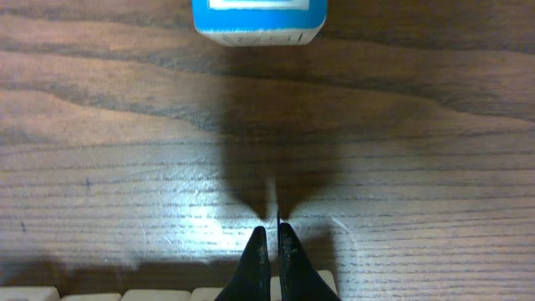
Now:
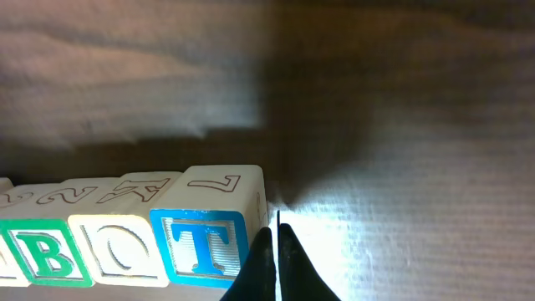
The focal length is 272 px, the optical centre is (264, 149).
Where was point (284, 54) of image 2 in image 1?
[294, 124]
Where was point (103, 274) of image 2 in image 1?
out of view
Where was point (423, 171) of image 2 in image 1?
[415, 227]
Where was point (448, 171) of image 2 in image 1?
[436, 227]
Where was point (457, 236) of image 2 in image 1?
[445, 284]
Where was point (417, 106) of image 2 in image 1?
[409, 171]
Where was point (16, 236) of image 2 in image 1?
out of view
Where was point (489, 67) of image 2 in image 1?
[465, 140]
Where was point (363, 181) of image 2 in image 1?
[362, 236]
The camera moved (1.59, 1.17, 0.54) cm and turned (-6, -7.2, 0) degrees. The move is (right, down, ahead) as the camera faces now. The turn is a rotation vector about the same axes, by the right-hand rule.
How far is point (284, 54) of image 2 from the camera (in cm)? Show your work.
Match in image 1: (294, 124)
Lens distortion: small
With the camera's turn undone = (294, 124) rotated by (6, 7.2, 0) degrees = (330, 94)
Shift in x = 330 − 284 = 46 px
Pixels from centre = 330 − 264 = 66 px
Depth = (focal length × move right − pixels from centre × move ahead) ÷ shift = (272 × 1.59 − 66 × 0.54) ÷ 46 = (432.48 − 35.64) ÷ 46 = 396.84 ÷ 46 = 8.6 cm
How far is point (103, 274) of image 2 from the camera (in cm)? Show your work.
Match in image 1: out of view, so can't triangulate
Depth ≈ 9.5 cm
